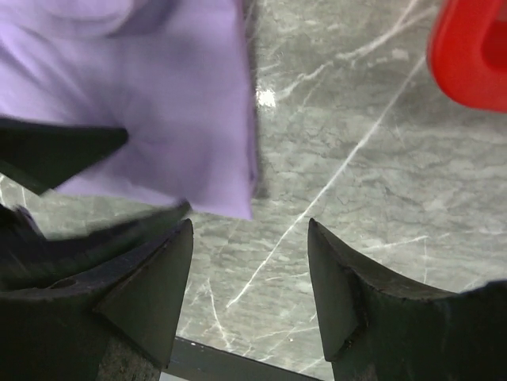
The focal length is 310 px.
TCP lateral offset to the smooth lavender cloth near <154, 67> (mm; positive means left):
+67
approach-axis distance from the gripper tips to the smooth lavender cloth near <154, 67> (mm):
114
